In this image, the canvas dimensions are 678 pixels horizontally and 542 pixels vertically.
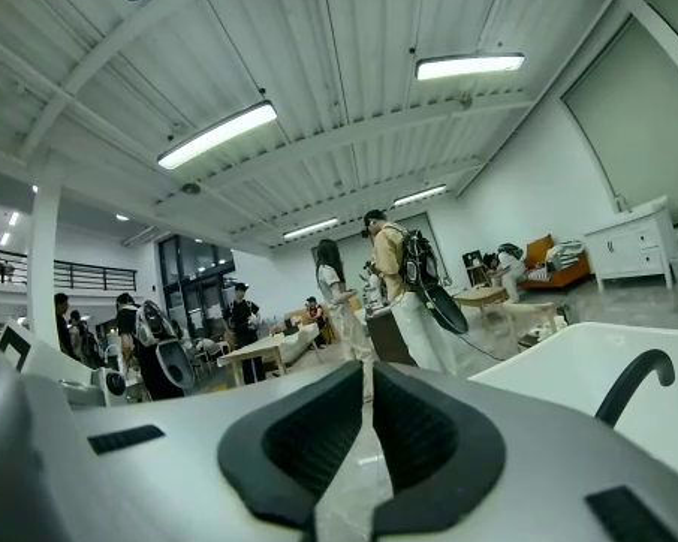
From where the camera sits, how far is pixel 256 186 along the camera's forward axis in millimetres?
3217

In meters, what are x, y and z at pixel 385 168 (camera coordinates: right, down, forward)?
(0.809, -1.833, 3.722)

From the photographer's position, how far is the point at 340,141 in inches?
93.65

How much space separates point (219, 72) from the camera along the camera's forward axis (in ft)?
4.35

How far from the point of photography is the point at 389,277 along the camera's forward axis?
1.73 m

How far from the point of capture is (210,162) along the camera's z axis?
236.7 cm

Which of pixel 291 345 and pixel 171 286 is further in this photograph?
pixel 171 286

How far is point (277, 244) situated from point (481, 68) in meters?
4.96

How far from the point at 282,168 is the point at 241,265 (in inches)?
130.59

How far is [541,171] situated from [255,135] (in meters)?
4.22

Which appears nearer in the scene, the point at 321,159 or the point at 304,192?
the point at 321,159

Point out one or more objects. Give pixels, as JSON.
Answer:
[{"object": "spout", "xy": [632, 382]}]

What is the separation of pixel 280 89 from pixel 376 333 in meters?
2.46

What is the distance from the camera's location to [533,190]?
9.566 ft

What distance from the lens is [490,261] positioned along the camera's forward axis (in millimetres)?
3476

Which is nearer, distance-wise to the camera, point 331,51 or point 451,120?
point 331,51

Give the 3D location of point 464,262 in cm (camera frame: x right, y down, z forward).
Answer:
(286.6, -15.0, 469.5)

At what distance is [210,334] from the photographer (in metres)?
5.61
